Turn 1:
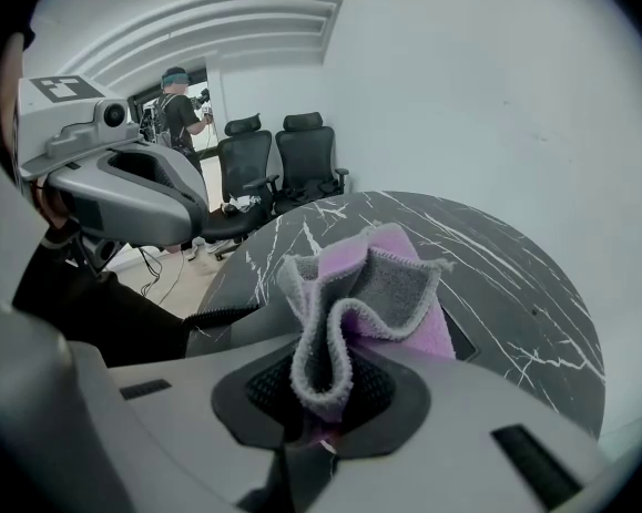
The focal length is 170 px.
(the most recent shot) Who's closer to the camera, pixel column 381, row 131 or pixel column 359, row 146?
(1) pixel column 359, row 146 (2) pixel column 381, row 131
(2)
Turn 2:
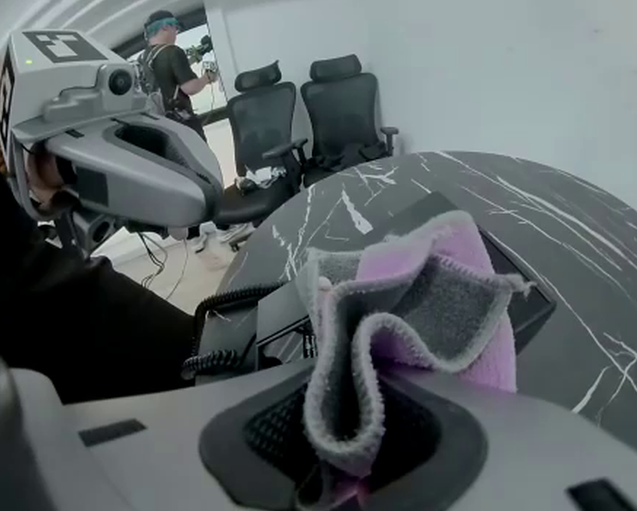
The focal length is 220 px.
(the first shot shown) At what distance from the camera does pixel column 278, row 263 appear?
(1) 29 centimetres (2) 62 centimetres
(1)
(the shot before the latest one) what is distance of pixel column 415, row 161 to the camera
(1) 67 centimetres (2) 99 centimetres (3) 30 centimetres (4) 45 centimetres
(1)
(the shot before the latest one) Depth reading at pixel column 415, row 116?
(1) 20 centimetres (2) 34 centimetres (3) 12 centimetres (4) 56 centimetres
(4)
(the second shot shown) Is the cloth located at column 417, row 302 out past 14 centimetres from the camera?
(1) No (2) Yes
(1)
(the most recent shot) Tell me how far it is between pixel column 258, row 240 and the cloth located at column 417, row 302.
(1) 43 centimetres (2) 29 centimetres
(2)
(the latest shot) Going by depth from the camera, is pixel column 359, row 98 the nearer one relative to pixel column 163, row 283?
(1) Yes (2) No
(1)
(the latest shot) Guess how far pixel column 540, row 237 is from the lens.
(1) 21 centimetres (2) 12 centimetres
(1)
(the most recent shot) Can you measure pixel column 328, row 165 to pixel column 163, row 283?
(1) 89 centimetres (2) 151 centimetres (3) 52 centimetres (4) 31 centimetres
(2)
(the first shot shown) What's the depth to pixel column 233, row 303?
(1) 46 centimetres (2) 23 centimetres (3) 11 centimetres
(2)
